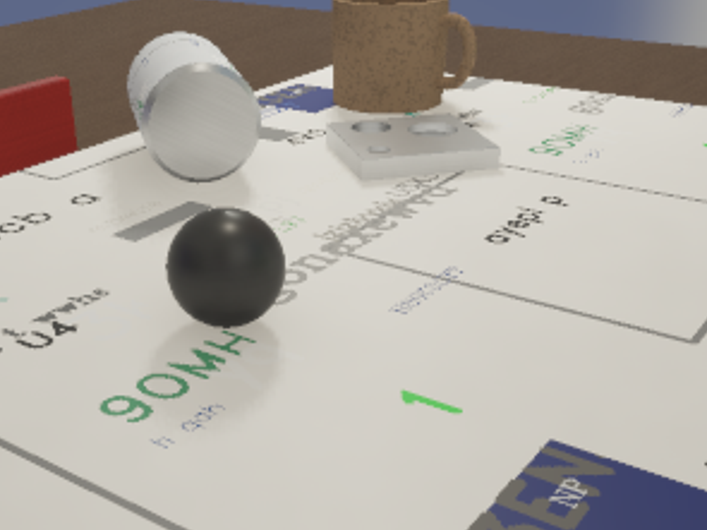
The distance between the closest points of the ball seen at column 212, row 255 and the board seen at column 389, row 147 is 18 cm.
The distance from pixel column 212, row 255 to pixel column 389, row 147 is 26 cm.
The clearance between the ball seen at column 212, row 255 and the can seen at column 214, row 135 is 17 cm.
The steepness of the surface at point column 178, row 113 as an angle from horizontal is 90°.
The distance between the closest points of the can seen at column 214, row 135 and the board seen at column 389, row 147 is 6 cm.
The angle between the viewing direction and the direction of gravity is 67°.
